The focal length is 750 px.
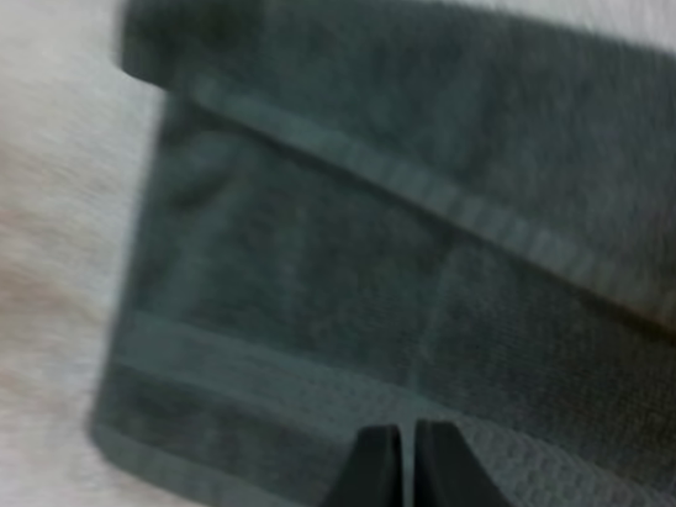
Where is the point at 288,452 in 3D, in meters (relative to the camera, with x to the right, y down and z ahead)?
(-0.019, 0.075, 0.284)

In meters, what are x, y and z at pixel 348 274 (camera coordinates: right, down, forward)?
(0.004, 0.008, 0.275)

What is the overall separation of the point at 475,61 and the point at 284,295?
0.110 m

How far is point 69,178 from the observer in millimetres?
353

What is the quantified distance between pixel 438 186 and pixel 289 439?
0.362ft

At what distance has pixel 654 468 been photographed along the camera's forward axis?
0.227m

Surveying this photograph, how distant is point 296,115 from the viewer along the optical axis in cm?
29.2

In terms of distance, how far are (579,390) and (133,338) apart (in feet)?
0.607

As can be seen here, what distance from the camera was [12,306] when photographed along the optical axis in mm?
360

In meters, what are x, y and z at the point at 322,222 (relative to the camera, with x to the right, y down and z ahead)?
(-0.006, -0.012, 0.284)

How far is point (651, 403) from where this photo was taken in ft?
0.752

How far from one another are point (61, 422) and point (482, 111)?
0.226 metres

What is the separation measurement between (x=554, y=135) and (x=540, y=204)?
24 mm

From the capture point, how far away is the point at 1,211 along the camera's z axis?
37.2 cm

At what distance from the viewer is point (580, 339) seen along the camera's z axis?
0.241 m

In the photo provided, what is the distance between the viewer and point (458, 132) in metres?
0.265

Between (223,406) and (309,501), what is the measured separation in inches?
2.02

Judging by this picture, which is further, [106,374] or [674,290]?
[106,374]

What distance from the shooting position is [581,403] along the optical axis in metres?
0.239
